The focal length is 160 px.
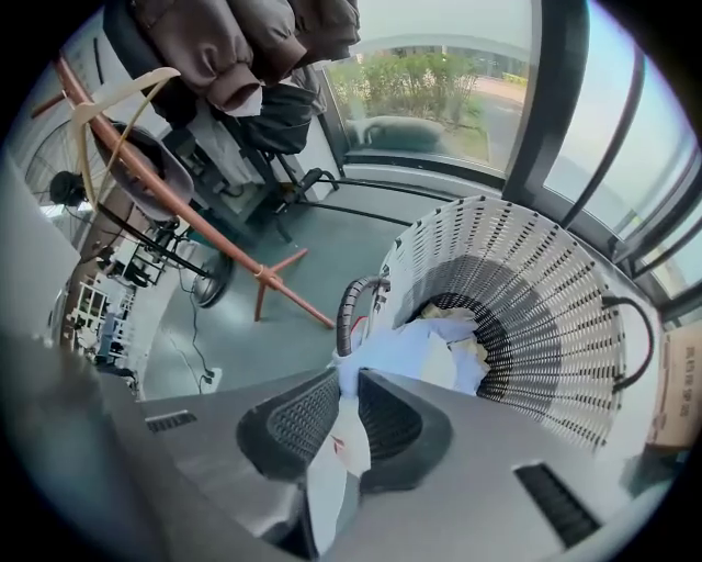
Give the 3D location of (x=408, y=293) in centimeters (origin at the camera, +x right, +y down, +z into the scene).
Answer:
(11.1, 1.8, 31.2)

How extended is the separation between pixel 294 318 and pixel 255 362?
27.0 cm

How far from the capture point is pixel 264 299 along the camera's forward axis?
735mm

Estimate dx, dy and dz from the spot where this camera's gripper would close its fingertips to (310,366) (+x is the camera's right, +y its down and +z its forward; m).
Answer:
(-0.141, 0.246, 0.452)

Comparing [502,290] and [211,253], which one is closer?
[502,290]

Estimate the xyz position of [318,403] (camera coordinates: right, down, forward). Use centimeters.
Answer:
(-1.9, 6.7, 8.1)

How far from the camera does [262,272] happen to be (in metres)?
0.482

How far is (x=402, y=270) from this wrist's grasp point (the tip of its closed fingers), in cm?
16.6

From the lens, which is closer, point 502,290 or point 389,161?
point 502,290

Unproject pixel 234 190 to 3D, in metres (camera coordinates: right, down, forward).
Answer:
(-0.615, -0.493, 0.691)

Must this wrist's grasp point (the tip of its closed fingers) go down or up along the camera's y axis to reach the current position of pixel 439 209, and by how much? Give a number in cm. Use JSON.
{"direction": "up", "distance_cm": 15.4}

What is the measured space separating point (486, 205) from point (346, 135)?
97.8cm

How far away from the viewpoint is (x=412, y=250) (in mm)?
226

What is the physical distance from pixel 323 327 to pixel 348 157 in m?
0.958

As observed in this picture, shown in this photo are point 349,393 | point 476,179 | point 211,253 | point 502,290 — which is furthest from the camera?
point 211,253

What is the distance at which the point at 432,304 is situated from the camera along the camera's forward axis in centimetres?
43.0

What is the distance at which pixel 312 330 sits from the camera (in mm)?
614

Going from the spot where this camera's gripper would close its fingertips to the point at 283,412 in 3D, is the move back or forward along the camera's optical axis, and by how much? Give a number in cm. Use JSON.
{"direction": "back", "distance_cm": 4.8}

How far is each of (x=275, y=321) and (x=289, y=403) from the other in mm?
689

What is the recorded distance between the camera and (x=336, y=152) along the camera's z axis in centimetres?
79.1

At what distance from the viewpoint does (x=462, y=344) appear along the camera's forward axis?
370 millimetres

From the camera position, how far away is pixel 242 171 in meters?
0.480

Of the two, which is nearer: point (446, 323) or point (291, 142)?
point (446, 323)

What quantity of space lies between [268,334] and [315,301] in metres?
0.260

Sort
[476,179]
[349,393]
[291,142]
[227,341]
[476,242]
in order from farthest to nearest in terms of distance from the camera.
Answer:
[227,341] > [476,179] > [291,142] > [476,242] > [349,393]

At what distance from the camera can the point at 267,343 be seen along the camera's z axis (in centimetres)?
63.9

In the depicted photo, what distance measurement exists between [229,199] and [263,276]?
587 mm
